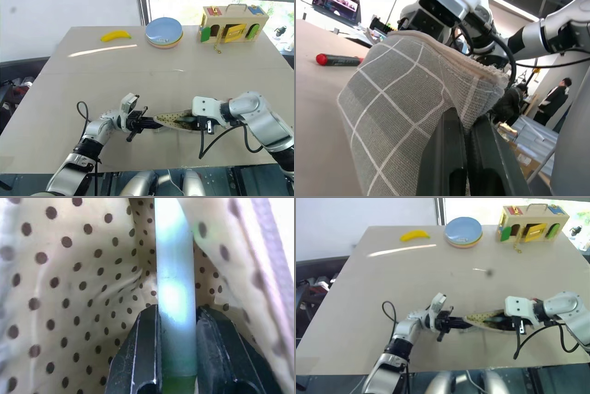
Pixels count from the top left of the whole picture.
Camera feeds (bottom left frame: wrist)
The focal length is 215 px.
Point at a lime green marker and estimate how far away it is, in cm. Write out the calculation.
Position in the image: (174, 260)
Opposite edges: (158, 300), (194, 298)
Span in the image = sqrt((194 - 158)**2 + (300 - 298)**2) = 36 px
Real span ~ 1.4 cm
Distance from the camera = focal length * real span / span in the image = 215 * 1.4 / 36 = 8.4 cm
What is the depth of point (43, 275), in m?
0.065
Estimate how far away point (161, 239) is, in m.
0.084
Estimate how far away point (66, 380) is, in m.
0.075
